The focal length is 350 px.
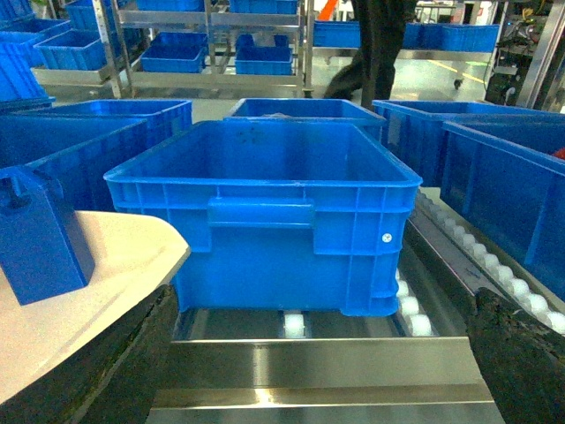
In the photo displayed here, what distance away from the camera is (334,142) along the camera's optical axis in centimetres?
75.2

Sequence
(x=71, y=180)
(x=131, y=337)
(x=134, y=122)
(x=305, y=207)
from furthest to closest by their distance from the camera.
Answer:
(x=134, y=122)
(x=71, y=180)
(x=305, y=207)
(x=131, y=337)

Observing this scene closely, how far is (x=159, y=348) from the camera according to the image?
8.8 cm

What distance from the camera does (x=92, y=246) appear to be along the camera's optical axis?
293 mm

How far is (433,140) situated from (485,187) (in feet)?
0.650

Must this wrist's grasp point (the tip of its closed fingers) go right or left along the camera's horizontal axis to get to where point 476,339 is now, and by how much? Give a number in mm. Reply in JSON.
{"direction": "right", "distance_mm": 41}

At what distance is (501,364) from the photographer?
0.274 ft

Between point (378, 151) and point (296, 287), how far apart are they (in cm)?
22.4

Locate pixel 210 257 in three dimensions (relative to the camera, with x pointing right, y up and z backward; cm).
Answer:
(-8.3, -4.2, -38.2)

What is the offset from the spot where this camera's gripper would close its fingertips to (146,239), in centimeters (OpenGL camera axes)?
(-12.7, 0.5, -19.4)

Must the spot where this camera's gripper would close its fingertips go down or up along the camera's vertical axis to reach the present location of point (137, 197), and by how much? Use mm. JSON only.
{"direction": "up", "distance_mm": 44}

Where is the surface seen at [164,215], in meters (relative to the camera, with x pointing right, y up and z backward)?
(-0.122, 0.004, -0.350)

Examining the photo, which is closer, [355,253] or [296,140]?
[355,253]

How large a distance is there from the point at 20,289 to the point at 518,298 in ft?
1.839

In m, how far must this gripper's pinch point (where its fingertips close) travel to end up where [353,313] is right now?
0.329

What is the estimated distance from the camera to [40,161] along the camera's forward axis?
1.316 feet

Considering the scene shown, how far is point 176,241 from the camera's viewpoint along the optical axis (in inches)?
11.55

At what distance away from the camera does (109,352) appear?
72 mm

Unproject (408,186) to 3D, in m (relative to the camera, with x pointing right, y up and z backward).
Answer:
(0.116, 0.031, -0.341)

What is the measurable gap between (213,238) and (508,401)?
0.319m

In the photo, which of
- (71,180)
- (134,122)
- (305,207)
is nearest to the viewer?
(305,207)

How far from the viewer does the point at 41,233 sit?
0.245 meters

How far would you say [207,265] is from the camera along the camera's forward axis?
1.268ft

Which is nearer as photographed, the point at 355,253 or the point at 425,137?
the point at 355,253

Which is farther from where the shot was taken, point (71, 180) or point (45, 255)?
point (71, 180)

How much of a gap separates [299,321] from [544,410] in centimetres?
34.7

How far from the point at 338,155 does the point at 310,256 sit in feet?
1.365
